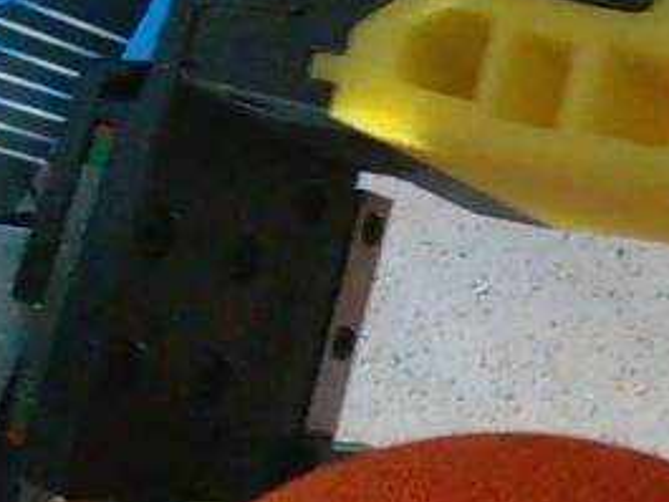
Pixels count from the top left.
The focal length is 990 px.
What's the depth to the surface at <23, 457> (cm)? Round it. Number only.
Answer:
13
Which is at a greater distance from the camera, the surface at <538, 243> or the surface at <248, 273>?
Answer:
surface at <538, 243>
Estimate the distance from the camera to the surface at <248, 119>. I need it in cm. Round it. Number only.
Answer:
13
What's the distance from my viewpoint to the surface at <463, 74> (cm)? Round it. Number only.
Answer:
11
